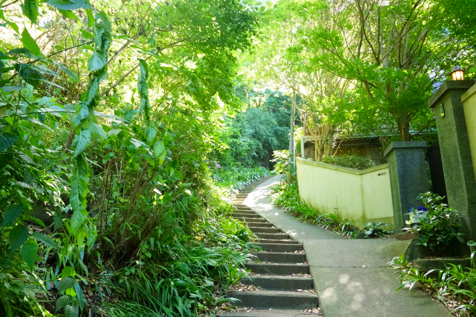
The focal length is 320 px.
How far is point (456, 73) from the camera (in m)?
5.113
